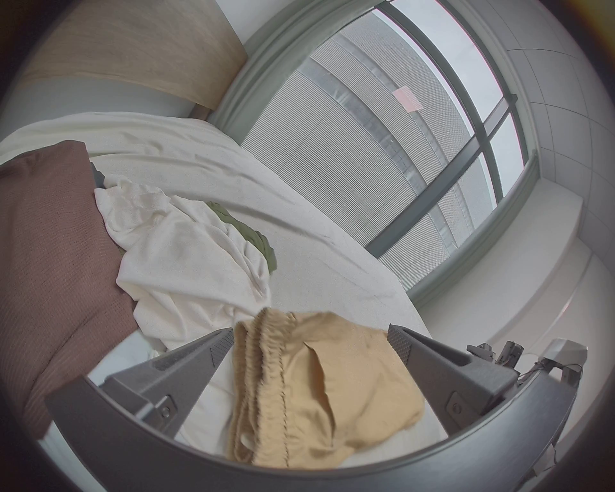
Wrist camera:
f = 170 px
Find the real distance, not the image one, between the point at (319, 377) and the point at (225, 298).
Options: 49.1 cm | 12.6 cm | 97.0 cm | 24.9 cm
12.6 cm
distance the point at (310, 150) and the point at (330, 384)
Options: 116.5 cm | 59.6 cm
116.5 cm
Please compare the point at (310, 150) and the point at (307, 197) and say which is nearer to the camera.
Options: the point at (307, 197) | the point at (310, 150)
the point at (310, 150)
which is nearer, the point at (192, 304) or the point at (225, 298)
Options: the point at (192, 304) | the point at (225, 298)
the point at (192, 304)
Which has the larger depth value, the point at (330, 384) or the point at (321, 355)?
Options: the point at (330, 384) | the point at (321, 355)
the point at (321, 355)
Estimate the camera's range to the point at (319, 377).
Options: 14.5 cm | 22.9 cm
14.5 cm
Length of the straight line joining the point at (321, 355) and the point at (192, 304)?
Options: 22.3 cm | 14.5 cm
14.5 cm
